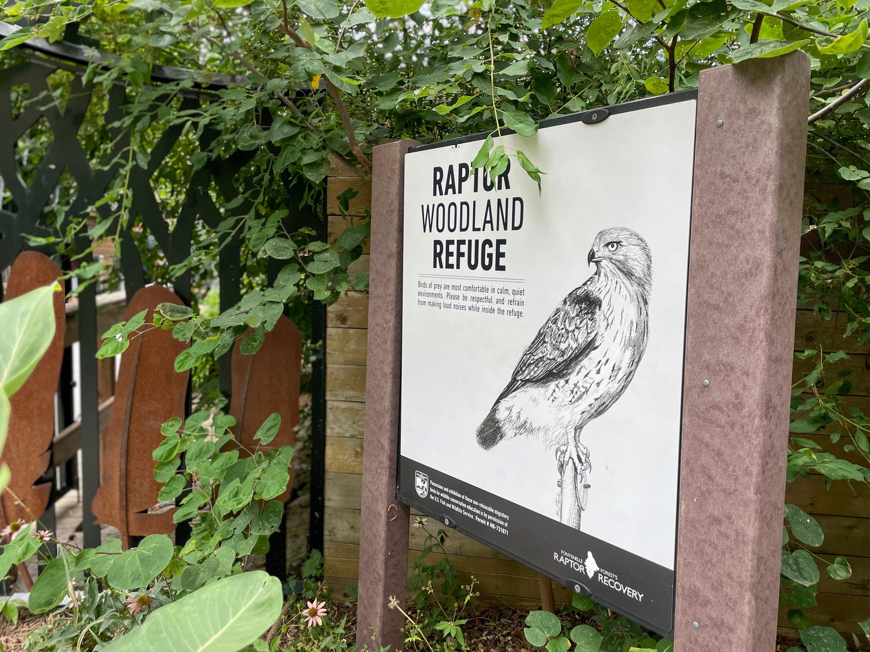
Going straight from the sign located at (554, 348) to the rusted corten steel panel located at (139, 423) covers 1.34 m.
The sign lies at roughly 1.15 m from the camera.
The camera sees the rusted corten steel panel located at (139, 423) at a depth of 2.05 m.
